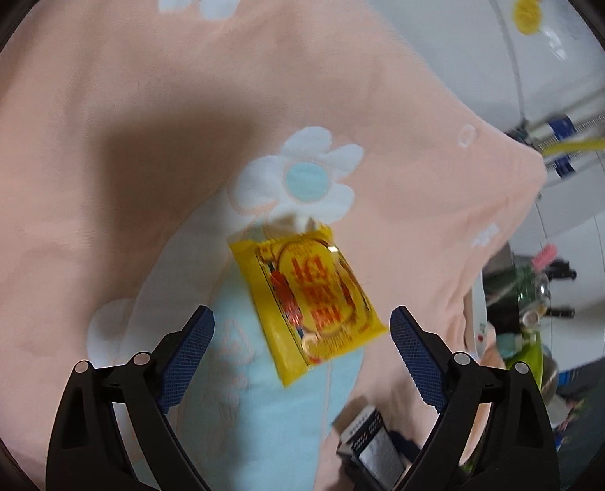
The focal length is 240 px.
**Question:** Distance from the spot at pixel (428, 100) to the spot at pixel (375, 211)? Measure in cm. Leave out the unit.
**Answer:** 11.0

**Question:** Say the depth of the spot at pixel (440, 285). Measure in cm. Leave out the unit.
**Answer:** 27.3

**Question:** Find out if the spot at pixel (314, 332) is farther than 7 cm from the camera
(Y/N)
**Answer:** Y

